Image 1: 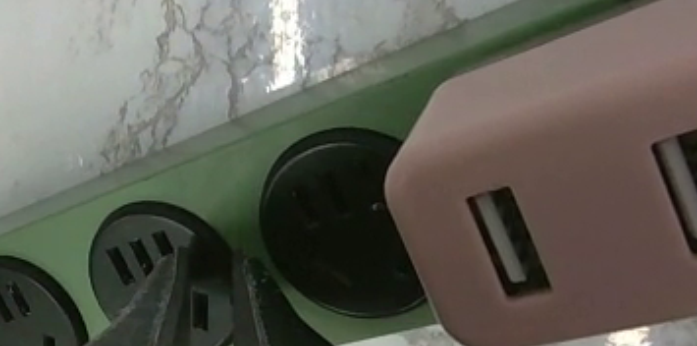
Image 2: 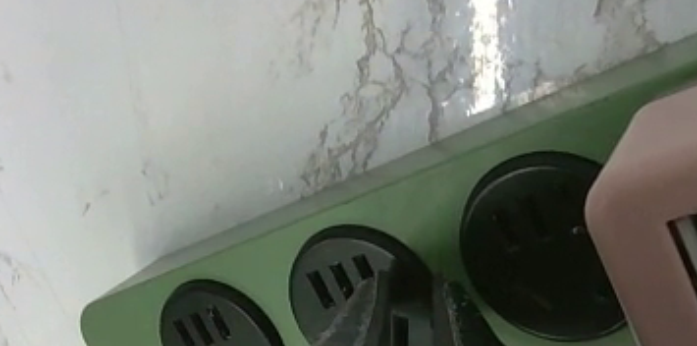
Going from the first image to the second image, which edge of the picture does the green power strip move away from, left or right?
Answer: left
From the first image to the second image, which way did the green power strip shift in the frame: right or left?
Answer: right
